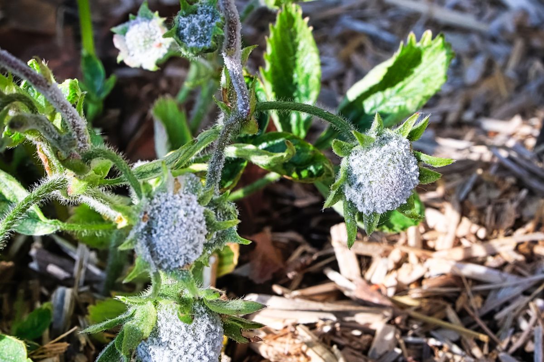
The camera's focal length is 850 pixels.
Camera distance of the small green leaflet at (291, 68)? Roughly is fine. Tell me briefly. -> The camera is 230 millimetres from the small green leaflet at (291, 68).
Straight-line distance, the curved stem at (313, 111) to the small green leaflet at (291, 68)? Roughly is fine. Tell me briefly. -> Around 44 millimetres.
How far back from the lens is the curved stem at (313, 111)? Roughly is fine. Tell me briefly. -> That's 189 millimetres.
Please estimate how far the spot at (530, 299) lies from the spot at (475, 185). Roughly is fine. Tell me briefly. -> I'd say 44 millimetres.
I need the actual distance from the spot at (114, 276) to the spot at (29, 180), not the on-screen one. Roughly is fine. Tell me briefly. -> approx 36 millimetres
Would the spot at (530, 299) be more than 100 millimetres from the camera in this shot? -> yes
